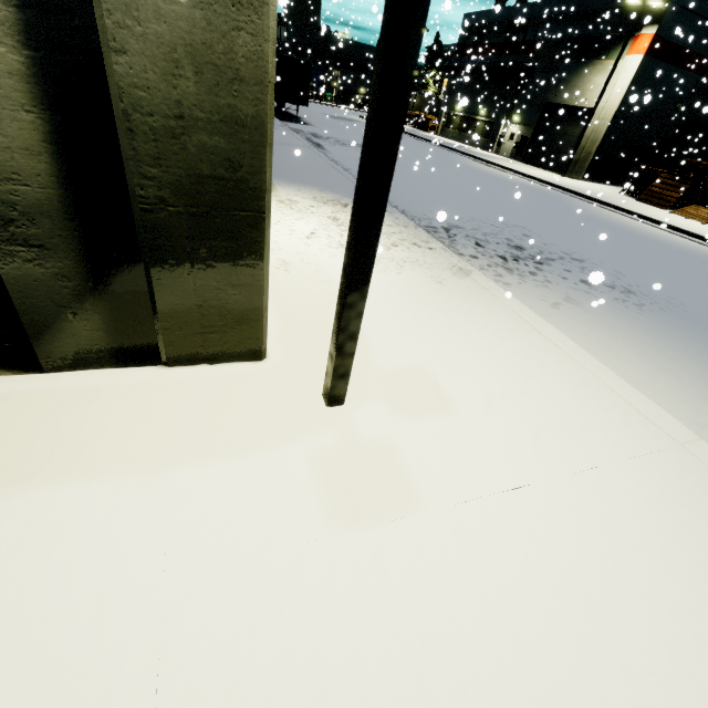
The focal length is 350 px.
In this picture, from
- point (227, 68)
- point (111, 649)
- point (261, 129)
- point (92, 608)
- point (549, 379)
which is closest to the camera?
point (111, 649)

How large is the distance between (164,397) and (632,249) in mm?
15165

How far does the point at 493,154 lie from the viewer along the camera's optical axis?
33.2m

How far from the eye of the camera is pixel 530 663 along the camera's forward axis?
2.04 m

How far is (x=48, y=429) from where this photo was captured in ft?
8.87

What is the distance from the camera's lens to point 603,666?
209 centimetres

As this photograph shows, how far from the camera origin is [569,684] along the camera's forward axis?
200cm

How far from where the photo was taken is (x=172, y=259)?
2855 millimetres

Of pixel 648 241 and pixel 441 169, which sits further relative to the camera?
pixel 441 169

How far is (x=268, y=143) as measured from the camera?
2.59 m

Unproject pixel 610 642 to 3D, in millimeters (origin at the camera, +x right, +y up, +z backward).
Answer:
(1592, -1792, -2201)

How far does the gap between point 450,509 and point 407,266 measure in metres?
4.90

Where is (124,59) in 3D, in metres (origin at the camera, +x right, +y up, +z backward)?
(-1.36, 1.74, -2.09)

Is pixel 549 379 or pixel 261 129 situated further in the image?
pixel 549 379

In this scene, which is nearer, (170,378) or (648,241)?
(170,378)

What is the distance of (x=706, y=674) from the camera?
2148 millimetres

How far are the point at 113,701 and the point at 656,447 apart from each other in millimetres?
4824

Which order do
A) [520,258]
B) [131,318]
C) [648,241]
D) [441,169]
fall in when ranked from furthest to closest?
[441,169] > [648,241] > [520,258] > [131,318]

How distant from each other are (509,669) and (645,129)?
121ft

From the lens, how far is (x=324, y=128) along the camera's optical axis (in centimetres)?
2788

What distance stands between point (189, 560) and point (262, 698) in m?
0.82

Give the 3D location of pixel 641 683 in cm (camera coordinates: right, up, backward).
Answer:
(167, -191, -206)

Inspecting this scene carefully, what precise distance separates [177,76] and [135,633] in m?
3.21
